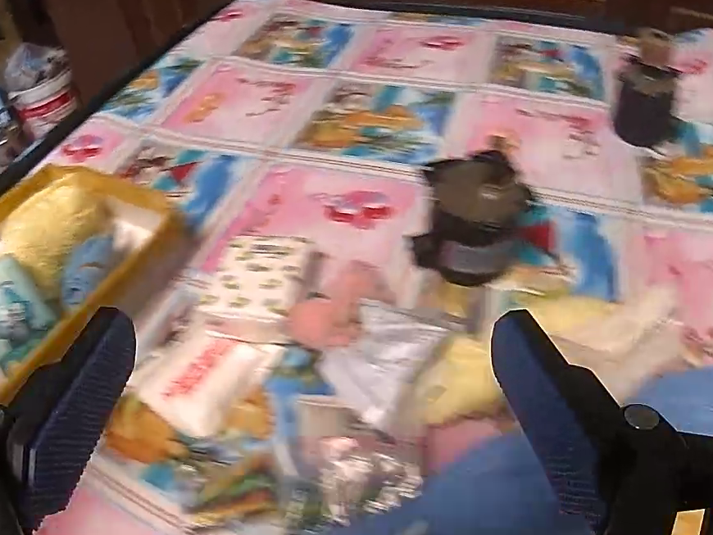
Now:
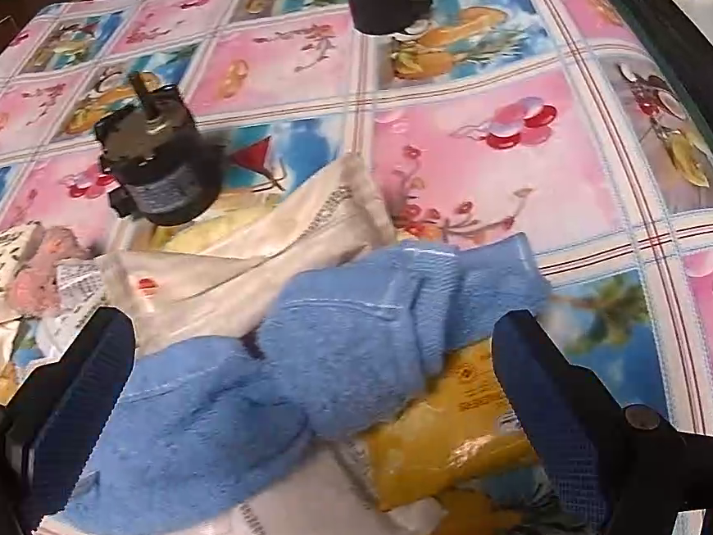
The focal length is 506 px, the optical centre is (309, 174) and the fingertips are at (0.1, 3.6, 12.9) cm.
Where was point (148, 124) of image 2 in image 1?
[482, 186]
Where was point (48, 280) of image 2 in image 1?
[347, 317]
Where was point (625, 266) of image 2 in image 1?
out of view
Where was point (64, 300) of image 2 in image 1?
[365, 342]
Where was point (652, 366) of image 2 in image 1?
out of view
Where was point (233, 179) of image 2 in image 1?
[523, 254]
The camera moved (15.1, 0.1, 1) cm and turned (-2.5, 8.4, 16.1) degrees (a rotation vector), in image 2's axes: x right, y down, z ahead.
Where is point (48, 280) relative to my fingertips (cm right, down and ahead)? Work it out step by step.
Match in image 1: (347, 317)
Lens distortion: too large to triangulate
Depth by eye ≈ 25.7 cm
Right of the camera ≈ -14.9 cm
Down from the camera ≈ 6.1 cm
Offset = (right, down, depth) - fingertips = (-14.9, 6.1, 25.7) - (0.1, 3.6, 12.9) = (-15.0, 2.5, 12.8) cm
Between the fingers? no
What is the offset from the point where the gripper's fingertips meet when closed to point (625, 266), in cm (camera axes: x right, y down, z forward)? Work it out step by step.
Match in image 1: out of view, so can't triangulate
Depth by eye ≈ 19.0 cm
Right of the camera ≈ 14.0 cm
Down from the camera ≈ 4.1 cm
Offset = (right, down, depth) - fingertips = (14.0, 4.1, 19.0) - (0.1, 3.6, 12.9) = (13.9, 0.5, 6.1) cm
Between the fingers? no
